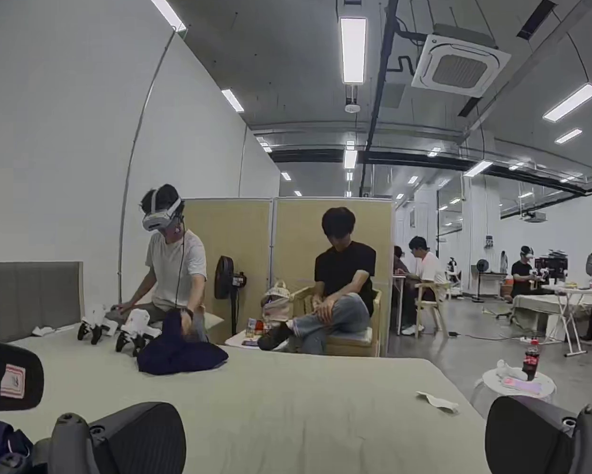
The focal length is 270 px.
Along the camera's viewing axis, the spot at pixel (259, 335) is 74.5 inches out.
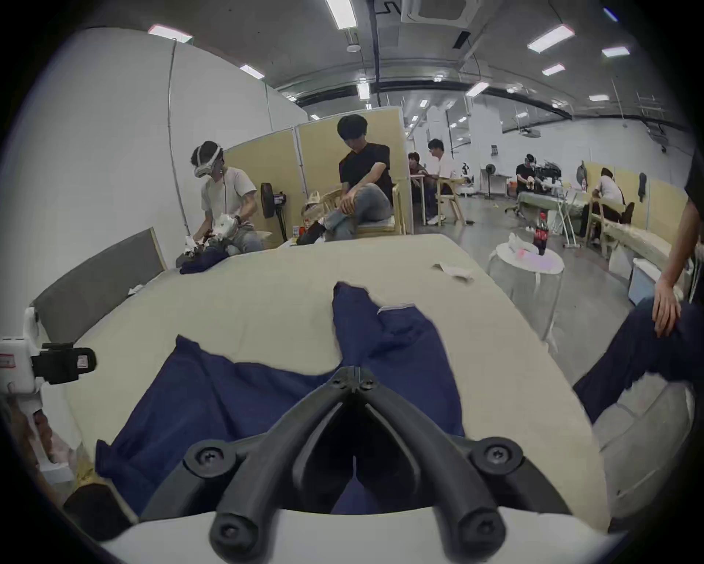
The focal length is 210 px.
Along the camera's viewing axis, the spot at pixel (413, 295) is 19.4 inches out.
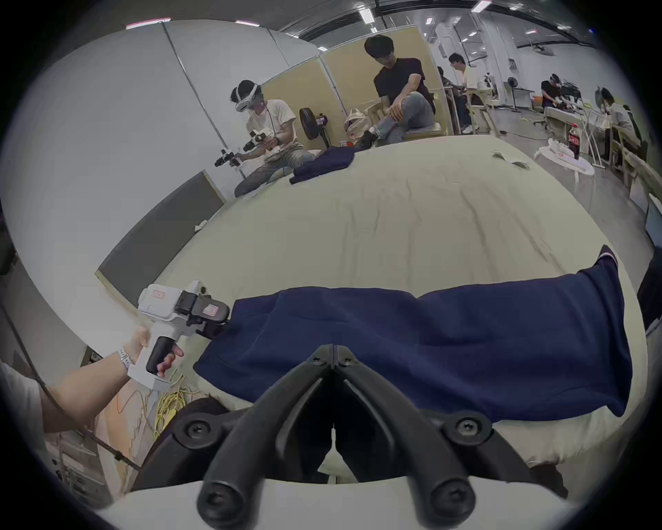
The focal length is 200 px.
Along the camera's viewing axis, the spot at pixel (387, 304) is 9.9 inches out.
